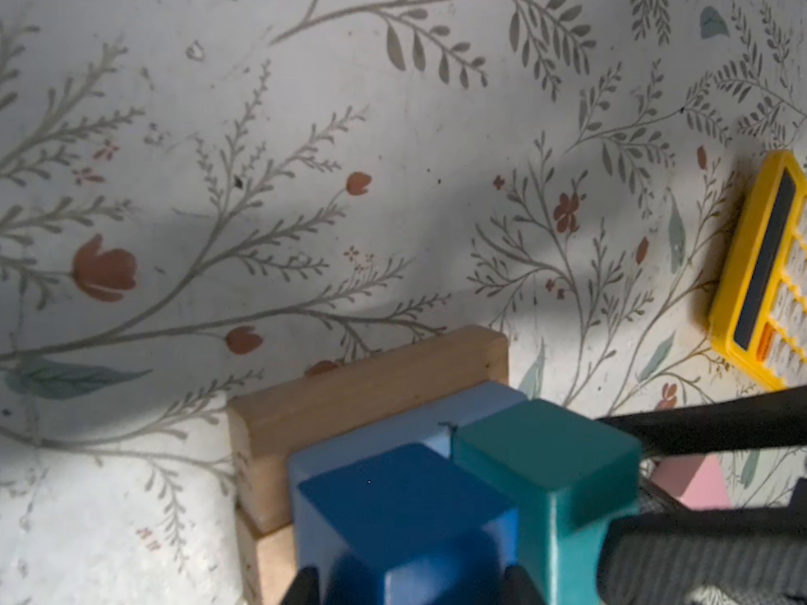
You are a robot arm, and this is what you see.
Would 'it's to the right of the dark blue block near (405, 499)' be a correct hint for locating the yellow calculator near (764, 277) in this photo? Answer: yes
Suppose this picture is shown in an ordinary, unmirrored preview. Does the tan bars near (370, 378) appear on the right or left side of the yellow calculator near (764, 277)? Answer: left
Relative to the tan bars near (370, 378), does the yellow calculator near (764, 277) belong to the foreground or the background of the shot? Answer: the background
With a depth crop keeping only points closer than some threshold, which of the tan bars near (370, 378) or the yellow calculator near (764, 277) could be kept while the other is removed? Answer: the tan bars
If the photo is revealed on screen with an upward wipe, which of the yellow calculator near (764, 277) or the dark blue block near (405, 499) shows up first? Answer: the dark blue block
